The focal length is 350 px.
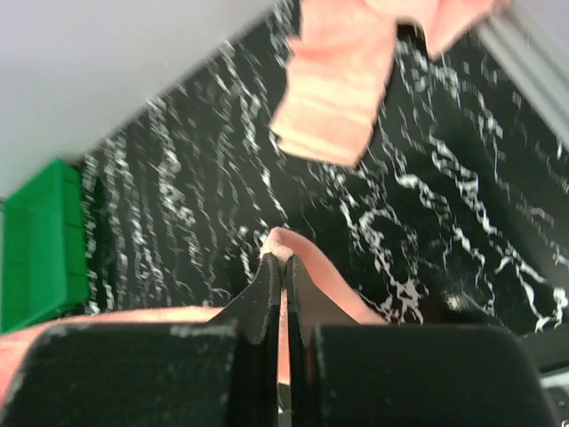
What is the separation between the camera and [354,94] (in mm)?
548

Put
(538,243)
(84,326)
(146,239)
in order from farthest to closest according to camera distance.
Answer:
(146,239) → (538,243) → (84,326)

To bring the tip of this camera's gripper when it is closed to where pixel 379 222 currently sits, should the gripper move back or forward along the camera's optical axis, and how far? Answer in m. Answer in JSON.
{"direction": "forward", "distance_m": 0.350}

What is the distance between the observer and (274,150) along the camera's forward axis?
0.615m

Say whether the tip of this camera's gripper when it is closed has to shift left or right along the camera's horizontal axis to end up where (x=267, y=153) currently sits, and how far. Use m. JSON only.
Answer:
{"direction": "left", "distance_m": 0.035}

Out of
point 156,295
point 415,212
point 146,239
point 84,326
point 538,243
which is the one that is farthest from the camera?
point 146,239

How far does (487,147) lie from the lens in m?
0.454

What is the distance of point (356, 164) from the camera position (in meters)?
0.535

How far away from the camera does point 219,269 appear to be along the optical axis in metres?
0.612

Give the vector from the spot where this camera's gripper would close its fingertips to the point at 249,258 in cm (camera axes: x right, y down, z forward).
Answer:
(-6.3, 5.0, 43.9)

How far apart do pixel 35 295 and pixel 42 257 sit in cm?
9.5

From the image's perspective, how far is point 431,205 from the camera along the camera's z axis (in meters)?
0.470

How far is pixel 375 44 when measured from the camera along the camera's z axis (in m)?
0.541

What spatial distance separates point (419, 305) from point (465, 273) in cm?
7.0

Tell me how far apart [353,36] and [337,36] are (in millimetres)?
26

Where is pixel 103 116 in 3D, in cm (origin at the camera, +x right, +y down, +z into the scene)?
(-43.3, -23.8, 81.1)

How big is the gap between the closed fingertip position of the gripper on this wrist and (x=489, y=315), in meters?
0.370

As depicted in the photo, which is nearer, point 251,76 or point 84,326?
point 84,326

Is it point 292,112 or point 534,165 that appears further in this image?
point 292,112

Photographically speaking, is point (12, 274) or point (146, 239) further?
point (12, 274)

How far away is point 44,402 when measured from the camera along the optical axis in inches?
1.16

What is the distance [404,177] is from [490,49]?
21.2 cm

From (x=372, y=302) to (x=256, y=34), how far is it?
22.36 inches

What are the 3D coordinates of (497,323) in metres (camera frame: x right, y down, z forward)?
(0.247, 0.125, 0.406)

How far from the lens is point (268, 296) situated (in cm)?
9.6

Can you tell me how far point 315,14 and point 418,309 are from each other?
1.703ft

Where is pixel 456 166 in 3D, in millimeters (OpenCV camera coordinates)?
(227, -68, 466)
